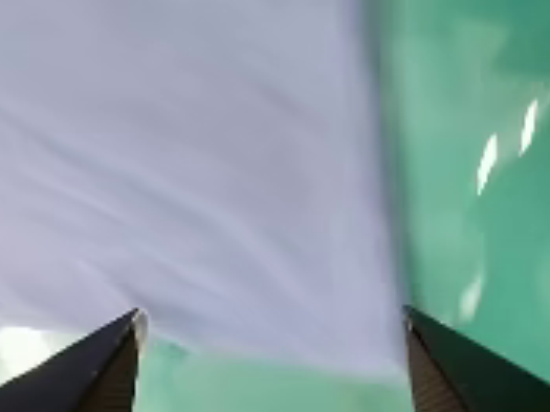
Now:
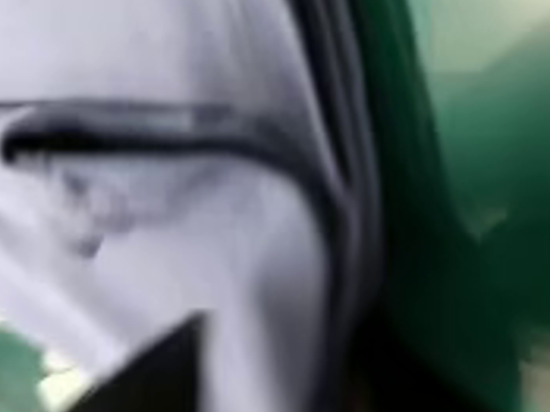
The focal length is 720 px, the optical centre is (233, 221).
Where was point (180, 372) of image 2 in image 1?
on the gripper
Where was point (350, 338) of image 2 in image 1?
moved
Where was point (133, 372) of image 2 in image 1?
on the gripper
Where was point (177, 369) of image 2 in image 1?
on the gripper
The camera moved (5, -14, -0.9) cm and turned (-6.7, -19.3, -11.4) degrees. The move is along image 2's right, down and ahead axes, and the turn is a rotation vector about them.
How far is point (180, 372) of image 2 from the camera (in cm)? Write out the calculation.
Match in image 1: it moves with the camera, so can't triangulate
Depth by eye ≈ 13.1 cm
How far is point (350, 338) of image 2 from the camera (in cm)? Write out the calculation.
Match in image 1: it moved, so can't triangulate
Depth by eye ≈ 14.4 cm
